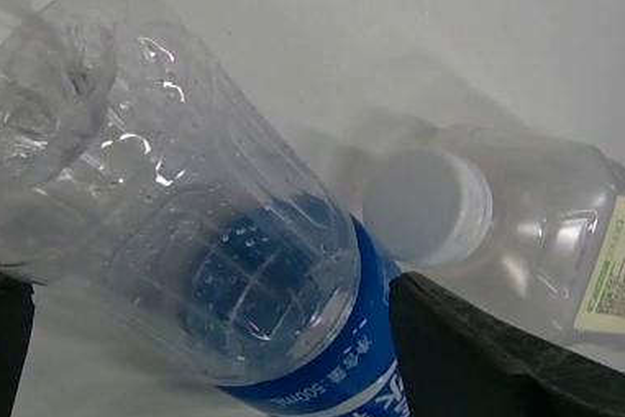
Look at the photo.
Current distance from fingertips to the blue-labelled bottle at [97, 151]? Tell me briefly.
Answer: Looks like 5.4 centimeters.
